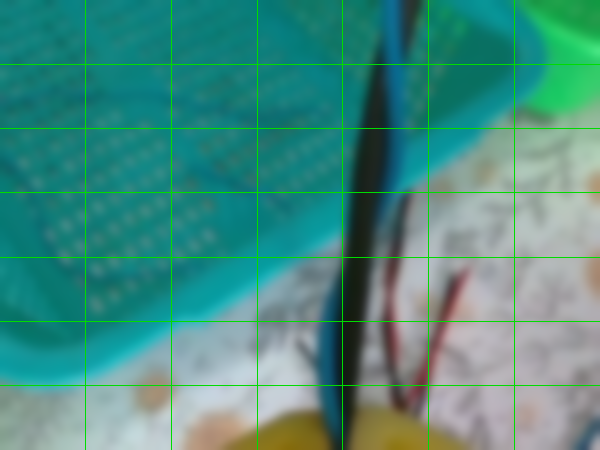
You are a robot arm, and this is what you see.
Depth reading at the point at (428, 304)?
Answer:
38.2 centimeters
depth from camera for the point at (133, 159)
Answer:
40.9 centimeters
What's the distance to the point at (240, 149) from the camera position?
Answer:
41.5 centimeters
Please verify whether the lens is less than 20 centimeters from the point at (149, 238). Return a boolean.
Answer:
false
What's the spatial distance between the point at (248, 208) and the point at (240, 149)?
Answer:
3.7 centimeters
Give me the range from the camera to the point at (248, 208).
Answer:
39.9 centimeters
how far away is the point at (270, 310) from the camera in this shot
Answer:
37.6 centimeters
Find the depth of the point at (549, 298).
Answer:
38.8 centimeters
